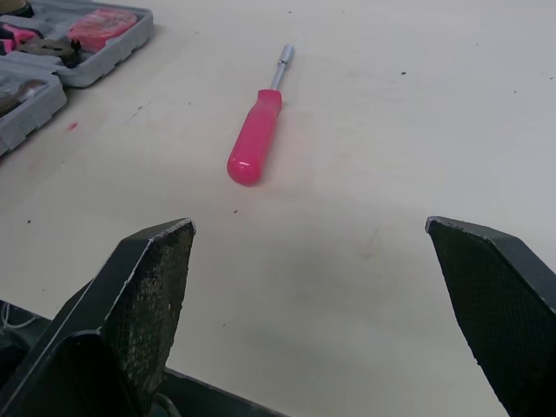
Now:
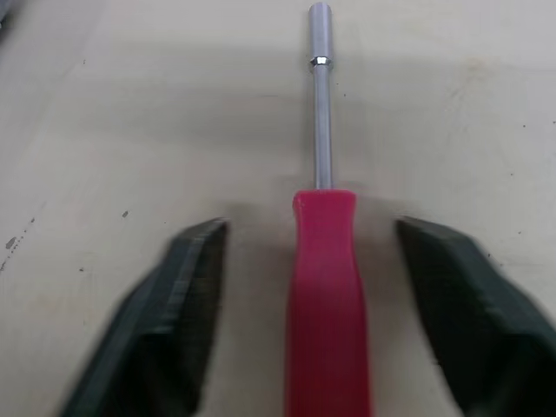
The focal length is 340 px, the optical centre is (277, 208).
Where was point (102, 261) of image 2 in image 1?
[176, 108]
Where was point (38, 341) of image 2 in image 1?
[147, 127]
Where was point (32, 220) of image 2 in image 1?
[150, 95]
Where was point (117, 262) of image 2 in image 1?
[182, 109]
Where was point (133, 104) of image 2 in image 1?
[198, 66]
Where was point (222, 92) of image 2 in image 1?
[237, 65]
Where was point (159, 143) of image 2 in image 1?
[207, 78]
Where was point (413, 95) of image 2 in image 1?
[316, 72]
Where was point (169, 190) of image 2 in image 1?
[208, 91]
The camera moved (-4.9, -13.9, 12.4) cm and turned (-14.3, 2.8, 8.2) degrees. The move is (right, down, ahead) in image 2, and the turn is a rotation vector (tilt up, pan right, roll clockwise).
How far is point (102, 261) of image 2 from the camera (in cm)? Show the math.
Match in image 1: (176, 108)
Lens distortion: small
Corrected for the turn = (176, 108) rotated by (14.3, -2.8, -8.2) degrees = (124, 23)
Shift in y = 23 - 261 = -238 px
Pixels from centre = 23 - 208 = -185 px
Depth = (focal length * move down - pixels from centre * move ahead) / shift = (340 * (-13.9) - (-185) * 12.4) / (-238) = (-4726 - (-2294)) / (-238) = -2432 / (-238) = 10.2 cm
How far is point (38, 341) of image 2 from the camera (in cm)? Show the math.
Match in image 1: (147, 127)
Lens distortion: small
Corrected for the turn = (147, 127) rotated by (14.3, -2.8, -8.2) degrees = (97, 51)
Shift in y = 51 - 341 = -290 px
Pixels from centre = 51 - 208 = -157 px
Depth = (focal length * move down - pixels from centre * move ahead) / shift = (340 * (-13.9) - (-157) * 12.4) / (-290) = (-4726 - (-1946.8)) / (-290) = -2779.2 / (-290) = 9.6 cm
